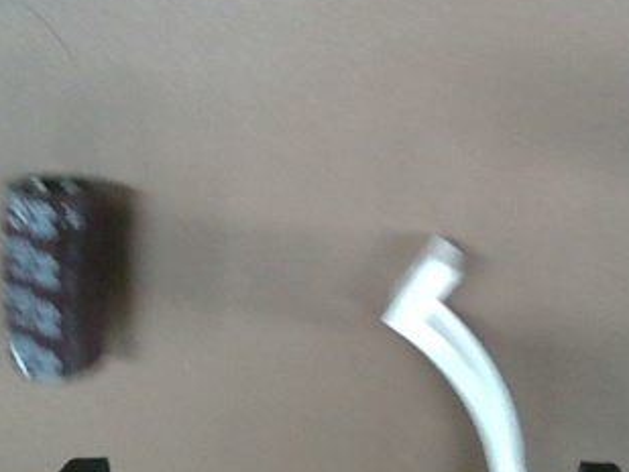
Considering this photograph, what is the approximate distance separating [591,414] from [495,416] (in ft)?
0.141

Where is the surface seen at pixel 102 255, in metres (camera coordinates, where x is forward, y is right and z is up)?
(0.266, -0.068, -0.006)

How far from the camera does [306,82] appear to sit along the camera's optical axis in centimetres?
24.6

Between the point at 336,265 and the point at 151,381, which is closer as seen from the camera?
the point at 336,265

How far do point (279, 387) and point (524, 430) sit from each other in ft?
0.278

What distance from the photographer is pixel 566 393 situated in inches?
10.18

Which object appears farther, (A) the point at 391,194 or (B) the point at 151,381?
(B) the point at 151,381

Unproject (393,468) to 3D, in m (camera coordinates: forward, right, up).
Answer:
(0.278, 0.028, -0.082)

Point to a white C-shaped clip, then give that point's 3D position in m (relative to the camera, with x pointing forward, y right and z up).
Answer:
(479, 411), at (0.239, 0.051, -0.054)

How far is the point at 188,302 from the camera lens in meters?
0.275

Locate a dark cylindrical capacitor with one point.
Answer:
(58,275)

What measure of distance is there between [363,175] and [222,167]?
4.6 cm

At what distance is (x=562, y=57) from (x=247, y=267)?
12.2 centimetres

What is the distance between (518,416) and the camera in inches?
10.38

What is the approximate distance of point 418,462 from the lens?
0.276 m

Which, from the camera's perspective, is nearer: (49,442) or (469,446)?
(469,446)

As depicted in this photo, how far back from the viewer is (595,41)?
0.741ft

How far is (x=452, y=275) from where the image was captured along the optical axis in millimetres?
230

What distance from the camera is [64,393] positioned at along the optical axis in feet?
0.964
